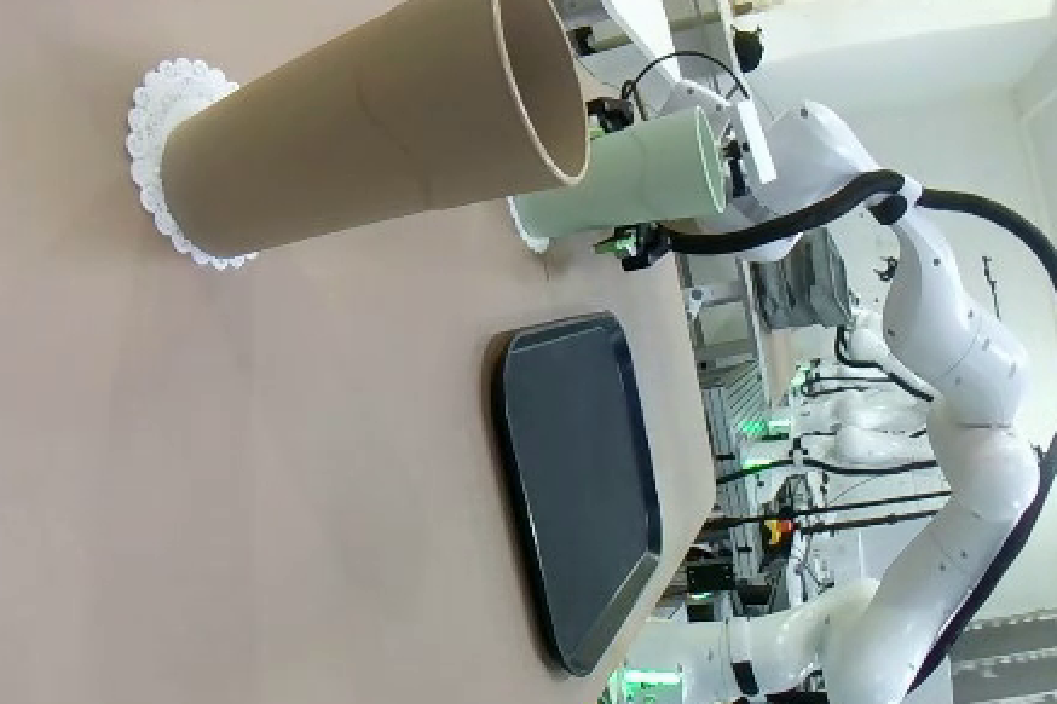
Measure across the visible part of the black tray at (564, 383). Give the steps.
Real size ≈ 26.3 cm
Edges: (550, 325), (612, 636)
Apparent size = sqrt((612 - 550)^2 + (636 - 325)^2) = 317 px
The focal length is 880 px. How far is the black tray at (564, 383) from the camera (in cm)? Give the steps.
Distance from the camera = focal length * real size / apparent size = 880 * 26.3 / 317 = 73.0 cm
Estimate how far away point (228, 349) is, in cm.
34.9
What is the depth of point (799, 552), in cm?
292.0
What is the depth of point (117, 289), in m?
0.29
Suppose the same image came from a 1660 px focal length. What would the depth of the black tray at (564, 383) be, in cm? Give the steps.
Distance from the camera = focal length * real size / apparent size = 1660 * 26.3 / 317 = 137.7 cm
